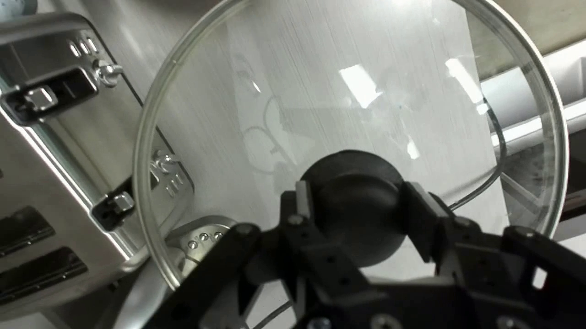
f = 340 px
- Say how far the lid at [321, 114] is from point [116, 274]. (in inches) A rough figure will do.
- 12 inches
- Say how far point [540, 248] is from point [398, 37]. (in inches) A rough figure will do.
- 14 inches
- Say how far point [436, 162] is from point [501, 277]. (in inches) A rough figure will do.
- 17 inches
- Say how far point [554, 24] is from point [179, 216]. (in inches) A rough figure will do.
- 60 inches
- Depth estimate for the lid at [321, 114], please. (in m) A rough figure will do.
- 0.47 meters
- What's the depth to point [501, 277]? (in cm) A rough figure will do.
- 9 centimeters
